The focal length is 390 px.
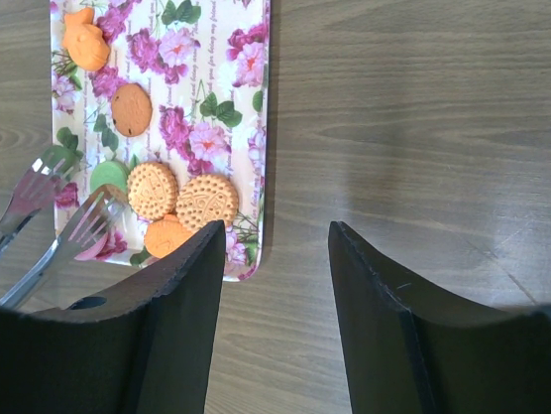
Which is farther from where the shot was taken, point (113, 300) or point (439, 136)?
point (439, 136)

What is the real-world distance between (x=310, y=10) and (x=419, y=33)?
0.251 ft

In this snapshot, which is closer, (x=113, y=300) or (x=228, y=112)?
(x=113, y=300)

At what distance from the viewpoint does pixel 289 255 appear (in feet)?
0.95

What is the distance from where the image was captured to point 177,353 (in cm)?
8.5

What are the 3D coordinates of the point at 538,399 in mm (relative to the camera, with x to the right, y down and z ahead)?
(24, 18, 36)

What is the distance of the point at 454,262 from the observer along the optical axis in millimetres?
247

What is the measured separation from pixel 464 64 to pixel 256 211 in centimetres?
17.0

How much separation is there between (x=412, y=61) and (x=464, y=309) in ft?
0.69

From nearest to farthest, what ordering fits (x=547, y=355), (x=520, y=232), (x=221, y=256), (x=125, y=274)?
(x=547, y=355) < (x=221, y=256) < (x=520, y=232) < (x=125, y=274)

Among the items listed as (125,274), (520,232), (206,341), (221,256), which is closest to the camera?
(206,341)

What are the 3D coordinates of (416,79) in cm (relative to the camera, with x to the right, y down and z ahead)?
(9.0, -8.1, 24.7)

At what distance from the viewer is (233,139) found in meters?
0.29

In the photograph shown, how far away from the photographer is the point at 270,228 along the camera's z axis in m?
0.29

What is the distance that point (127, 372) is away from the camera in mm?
61

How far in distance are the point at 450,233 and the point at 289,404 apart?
178 millimetres

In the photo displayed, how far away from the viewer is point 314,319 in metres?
0.29

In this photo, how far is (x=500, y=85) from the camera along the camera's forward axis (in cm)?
23.0

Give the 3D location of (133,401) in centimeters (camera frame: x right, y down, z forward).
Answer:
(-2.4, 3.3, 6.5)

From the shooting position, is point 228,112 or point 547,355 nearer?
point 547,355

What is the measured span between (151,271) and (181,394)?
0.03 m

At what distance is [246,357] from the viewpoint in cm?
31.1

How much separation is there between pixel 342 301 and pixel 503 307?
17.0 cm
